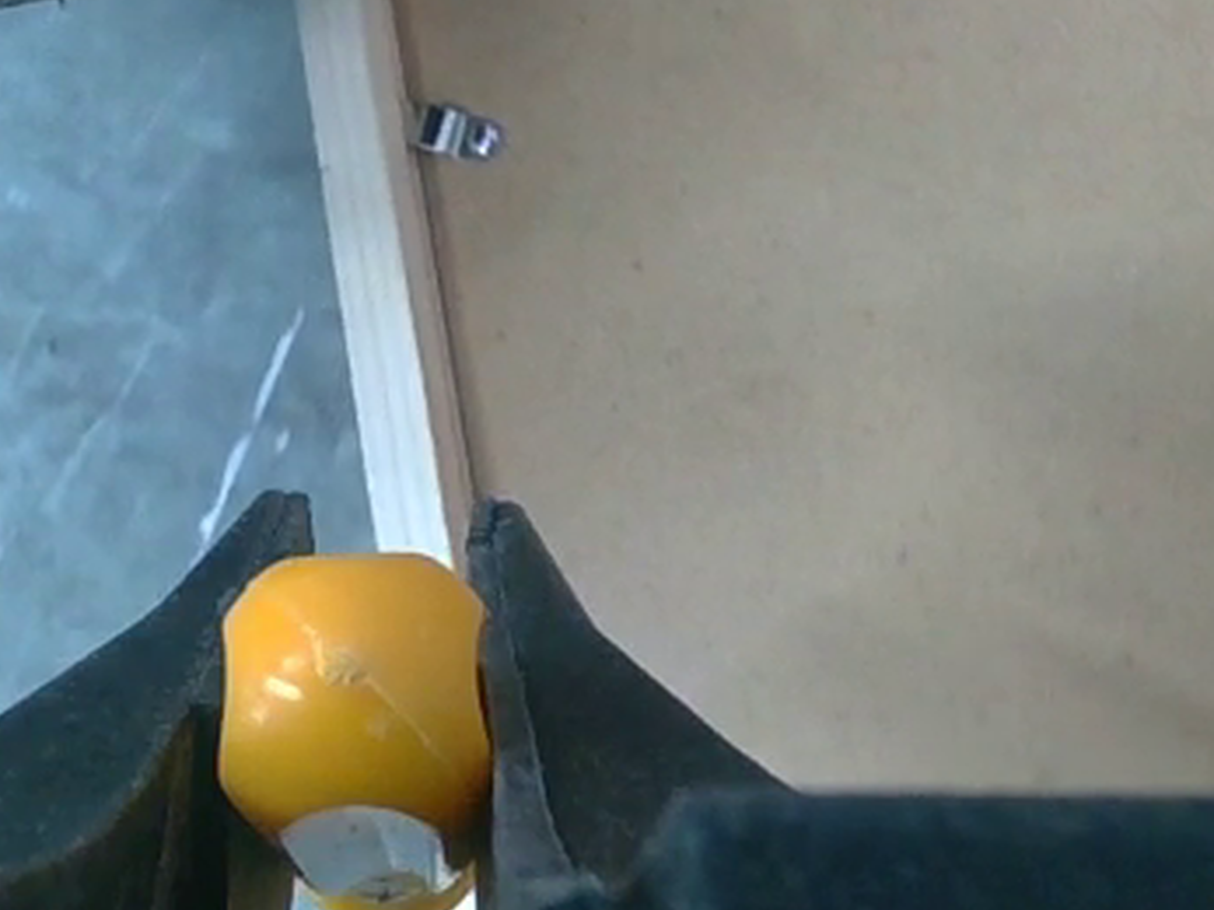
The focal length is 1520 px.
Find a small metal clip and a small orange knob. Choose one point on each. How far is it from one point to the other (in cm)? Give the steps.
Small metal clip: at (449, 131), depth ≈ 26.6 cm
Small orange knob: at (355, 754), depth ≈ 8.9 cm
Gap in the image plane ≈ 6.1 cm
Depth gap = 26.6 − 8.9 = 17.7 cm
Distance = √(gap in the image plane² + depth gap²) = √(6.1² + 17.7²) = 18.7 cm
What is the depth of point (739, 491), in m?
0.24
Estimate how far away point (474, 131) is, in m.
0.26
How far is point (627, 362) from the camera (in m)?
0.25
